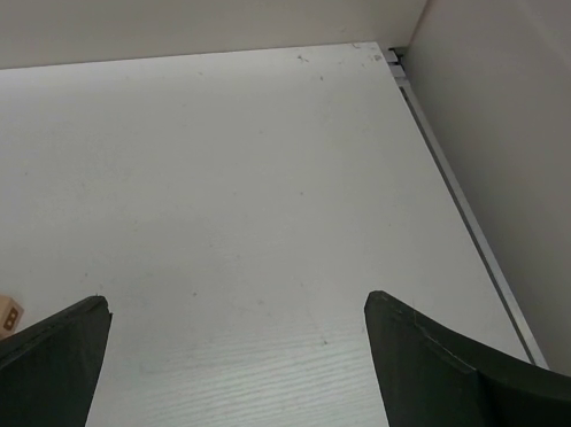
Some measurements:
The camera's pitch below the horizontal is 56 deg.
